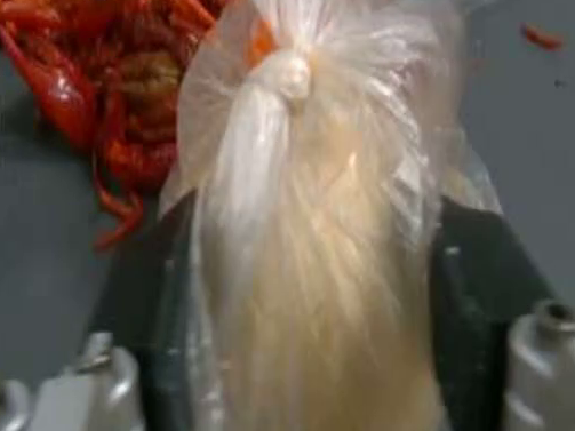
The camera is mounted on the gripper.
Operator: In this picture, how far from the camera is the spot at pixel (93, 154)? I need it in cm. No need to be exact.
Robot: I'd estimate 18 centimetres.
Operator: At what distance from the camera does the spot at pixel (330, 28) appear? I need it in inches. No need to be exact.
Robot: 4 inches from the camera.
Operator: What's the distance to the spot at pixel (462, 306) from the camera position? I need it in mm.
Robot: I'd estimate 89 millimetres.
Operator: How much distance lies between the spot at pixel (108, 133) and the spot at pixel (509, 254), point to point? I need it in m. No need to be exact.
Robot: Looks like 0.12 metres.
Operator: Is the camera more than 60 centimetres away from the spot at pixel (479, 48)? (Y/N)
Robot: N
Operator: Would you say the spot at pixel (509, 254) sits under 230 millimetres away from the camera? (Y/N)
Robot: Y
